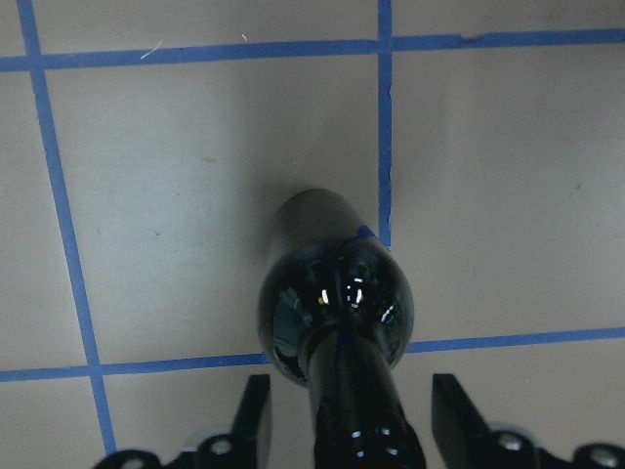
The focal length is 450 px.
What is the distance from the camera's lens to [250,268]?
1.165 ft

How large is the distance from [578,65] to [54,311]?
439mm

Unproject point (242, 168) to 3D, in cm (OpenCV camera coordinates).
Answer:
(-5.5, -4.8, 33.4)

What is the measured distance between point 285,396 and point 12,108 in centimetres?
30.3

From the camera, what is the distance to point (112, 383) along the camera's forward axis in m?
0.377

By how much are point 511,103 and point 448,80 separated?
0.165 ft

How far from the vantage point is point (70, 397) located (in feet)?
1.242

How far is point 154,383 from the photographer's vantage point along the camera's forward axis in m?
0.379

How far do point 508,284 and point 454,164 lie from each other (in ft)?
0.367

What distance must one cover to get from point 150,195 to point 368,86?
17.8 cm

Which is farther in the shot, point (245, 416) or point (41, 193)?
point (41, 193)

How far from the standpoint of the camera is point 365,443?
0.114m

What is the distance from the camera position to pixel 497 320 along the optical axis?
37.9cm

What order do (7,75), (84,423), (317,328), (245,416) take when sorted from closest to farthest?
(245,416)
(317,328)
(7,75)
(84,423)

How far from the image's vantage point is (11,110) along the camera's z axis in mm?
315

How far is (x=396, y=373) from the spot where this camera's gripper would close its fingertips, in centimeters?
24.2

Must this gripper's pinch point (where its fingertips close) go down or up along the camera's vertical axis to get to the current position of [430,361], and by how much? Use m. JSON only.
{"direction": "down", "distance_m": 0.050}

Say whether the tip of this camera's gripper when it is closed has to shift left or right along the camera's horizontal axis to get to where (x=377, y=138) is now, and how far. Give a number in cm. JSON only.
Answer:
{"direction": "right", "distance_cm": 3.3}

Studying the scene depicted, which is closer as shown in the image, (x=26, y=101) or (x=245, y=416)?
(x=245, y=416)

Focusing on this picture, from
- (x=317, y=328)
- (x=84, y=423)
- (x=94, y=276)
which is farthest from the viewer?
(x=84, y=423)

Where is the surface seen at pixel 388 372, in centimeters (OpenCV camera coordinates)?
(2.3, 4.5, 14.8)

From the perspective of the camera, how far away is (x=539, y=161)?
343 mm

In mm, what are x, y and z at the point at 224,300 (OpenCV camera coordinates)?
(-74, 53, 361)

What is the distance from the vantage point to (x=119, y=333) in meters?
0.365

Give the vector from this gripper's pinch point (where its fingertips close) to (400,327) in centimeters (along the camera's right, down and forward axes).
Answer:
(2.4, -1.8, 3.3)

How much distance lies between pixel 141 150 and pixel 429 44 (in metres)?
0.219

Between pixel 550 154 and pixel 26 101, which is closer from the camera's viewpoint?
pixel 26 101
